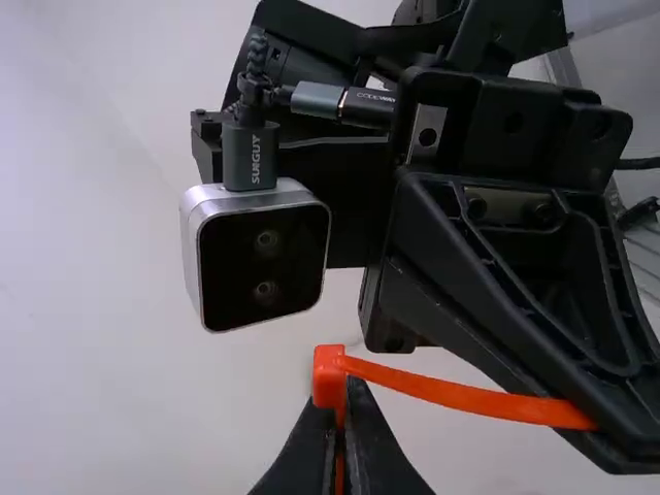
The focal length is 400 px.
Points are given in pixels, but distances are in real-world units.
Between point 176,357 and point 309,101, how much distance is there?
0.566m

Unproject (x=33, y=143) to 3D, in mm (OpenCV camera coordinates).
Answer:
(-446, -157, 582)

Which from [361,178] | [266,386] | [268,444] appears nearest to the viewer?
[361,178]

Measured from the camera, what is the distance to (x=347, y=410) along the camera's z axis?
0.076 metres

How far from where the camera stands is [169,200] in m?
0.836

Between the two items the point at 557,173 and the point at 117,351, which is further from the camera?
the point at 117,351

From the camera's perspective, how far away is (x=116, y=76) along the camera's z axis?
2.587 ft

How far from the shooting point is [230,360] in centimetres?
74.5

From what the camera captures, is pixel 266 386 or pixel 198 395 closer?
pixel 198 395

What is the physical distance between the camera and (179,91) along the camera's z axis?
2.629ft

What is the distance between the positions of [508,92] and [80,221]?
63.2 cm

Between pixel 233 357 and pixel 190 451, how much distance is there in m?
0.221

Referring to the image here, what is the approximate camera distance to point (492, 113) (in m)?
0.123

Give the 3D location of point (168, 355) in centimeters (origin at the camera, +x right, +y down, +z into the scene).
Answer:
(-25.8, 15.7, 60.6)

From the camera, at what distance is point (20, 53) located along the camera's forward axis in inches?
25.95

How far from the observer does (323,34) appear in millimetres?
191

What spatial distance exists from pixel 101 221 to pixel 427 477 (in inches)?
25.21

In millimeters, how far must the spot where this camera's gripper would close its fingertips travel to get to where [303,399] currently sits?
883

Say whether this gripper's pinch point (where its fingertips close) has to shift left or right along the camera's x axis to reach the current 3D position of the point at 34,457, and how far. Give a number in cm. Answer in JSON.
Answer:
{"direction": "left", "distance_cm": 28.9}

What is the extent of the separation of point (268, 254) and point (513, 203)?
7.6 cm

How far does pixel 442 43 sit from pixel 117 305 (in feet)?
1.814

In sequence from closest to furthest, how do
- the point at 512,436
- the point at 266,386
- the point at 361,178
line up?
the point at 361,178 → the point at 512,436 → the point at 266,386

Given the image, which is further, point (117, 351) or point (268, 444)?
point (268, 444)

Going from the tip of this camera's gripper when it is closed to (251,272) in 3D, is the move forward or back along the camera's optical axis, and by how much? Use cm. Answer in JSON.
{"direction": "forward", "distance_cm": 2.7}

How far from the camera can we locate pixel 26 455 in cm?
37.5

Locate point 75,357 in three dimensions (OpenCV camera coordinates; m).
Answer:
(-0.309, 0.125, 0.469)

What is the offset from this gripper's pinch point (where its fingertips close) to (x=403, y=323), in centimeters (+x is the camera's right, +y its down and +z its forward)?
(2.0, -1.2, 3.1)
